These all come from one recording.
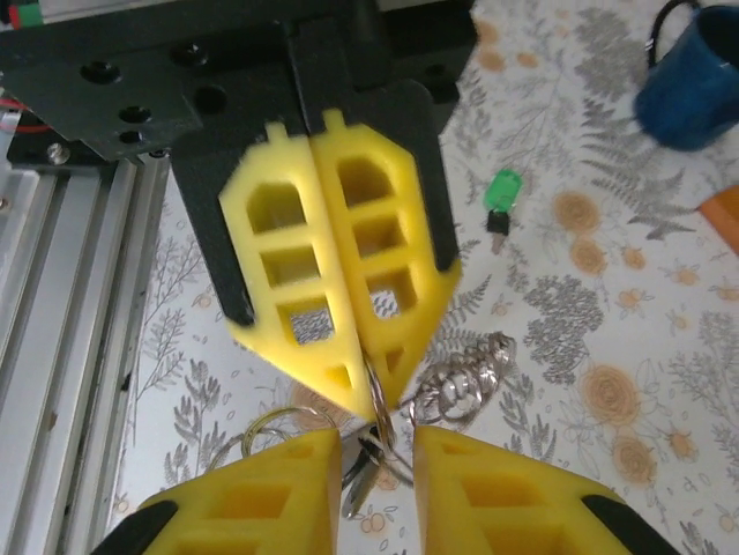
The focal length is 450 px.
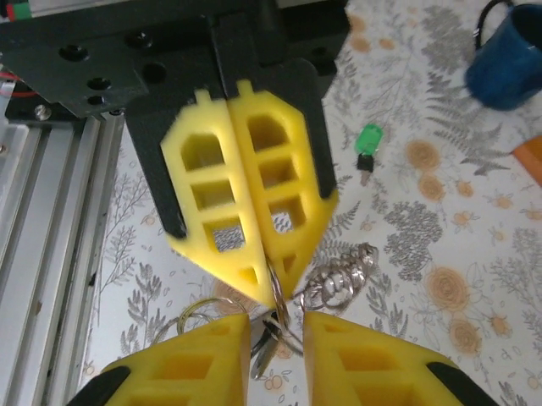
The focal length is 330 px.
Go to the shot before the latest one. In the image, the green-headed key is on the right.
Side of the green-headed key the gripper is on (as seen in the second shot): left
